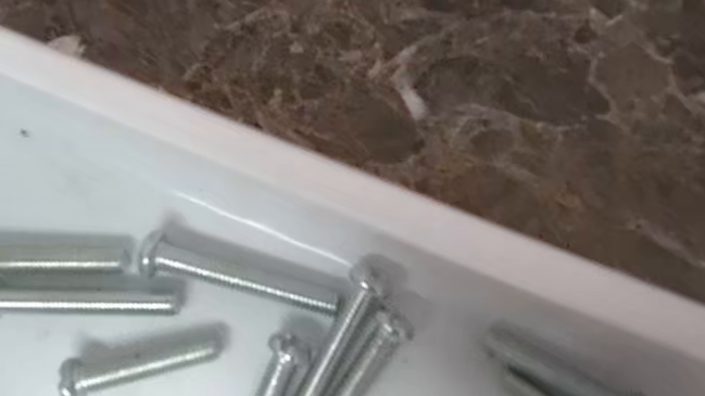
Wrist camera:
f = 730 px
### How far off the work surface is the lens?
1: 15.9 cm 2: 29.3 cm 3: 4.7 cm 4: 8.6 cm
1

